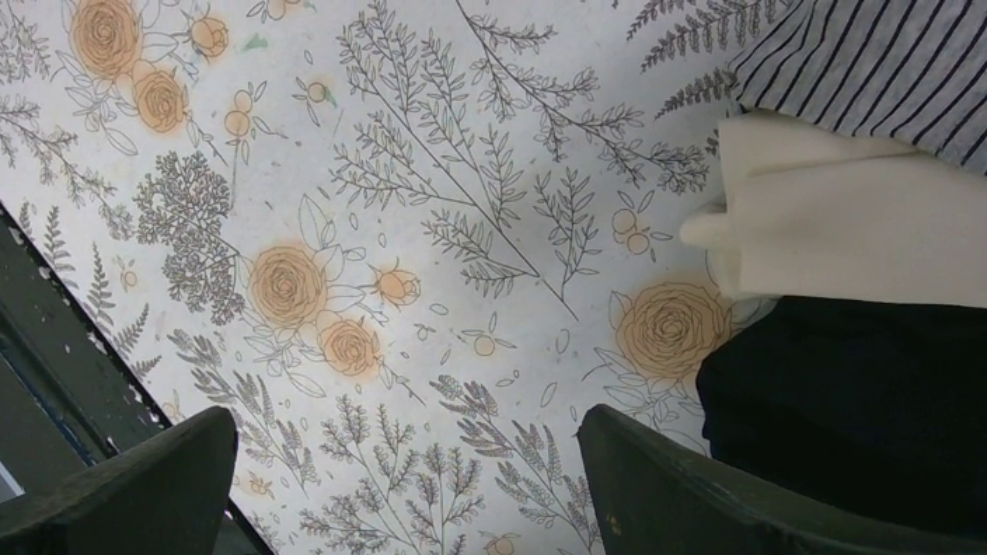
If this photo were rotated 180 degrees, would the black garment seen at (848, 393) end up right of centre?
no
After mirroring the image left-to-right, is the grey striped cloth seen at (865, 66) on the right or left side?
left
Suppose two copies of the black garment seen at (848, 393) slid sideways at the same speed in opposite directions. Which way, left or right, is the one that exits the photo first going?
right
